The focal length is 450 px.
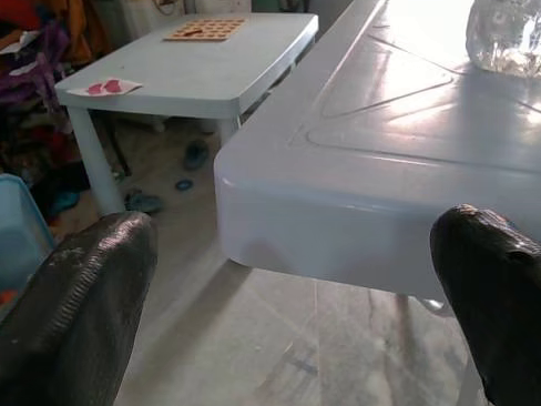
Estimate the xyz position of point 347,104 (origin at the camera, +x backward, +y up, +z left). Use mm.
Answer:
(-220, 47, -37)

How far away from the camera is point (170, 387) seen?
3.054 feet

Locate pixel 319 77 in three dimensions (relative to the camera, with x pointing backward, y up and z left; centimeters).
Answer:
(-26.2, 7.2, -2.8)

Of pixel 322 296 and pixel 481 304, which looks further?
pixel 322 296

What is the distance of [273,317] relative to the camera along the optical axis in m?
1.06

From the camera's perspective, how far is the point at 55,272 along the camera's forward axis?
0.226 feet

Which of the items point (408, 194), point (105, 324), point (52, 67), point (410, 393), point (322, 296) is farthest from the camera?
point (52, 67)

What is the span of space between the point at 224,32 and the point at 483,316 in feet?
4.69

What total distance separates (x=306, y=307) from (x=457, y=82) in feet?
2.93

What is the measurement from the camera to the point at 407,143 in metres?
0.18

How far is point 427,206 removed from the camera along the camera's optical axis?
15.2 cm

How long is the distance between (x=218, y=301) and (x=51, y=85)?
0.79 meters

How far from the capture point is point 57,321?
60 mm

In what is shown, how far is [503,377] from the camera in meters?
0.08

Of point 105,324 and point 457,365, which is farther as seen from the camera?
point 457,365

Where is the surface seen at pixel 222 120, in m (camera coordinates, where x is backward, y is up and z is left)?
(-1.001, 0.181, 0.106)

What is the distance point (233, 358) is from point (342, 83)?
841 millimetres

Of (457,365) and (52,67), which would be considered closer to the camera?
(457,365)

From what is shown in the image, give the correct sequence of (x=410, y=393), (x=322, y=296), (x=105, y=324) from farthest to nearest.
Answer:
(x=322, y=296)
(x=410, y=393)
(x=105, y=324)

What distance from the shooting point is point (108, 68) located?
47.18 inches

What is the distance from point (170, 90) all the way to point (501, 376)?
1025 millimetres

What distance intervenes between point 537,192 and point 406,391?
84.9 centimetres

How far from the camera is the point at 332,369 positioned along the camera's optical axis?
0.94 metres
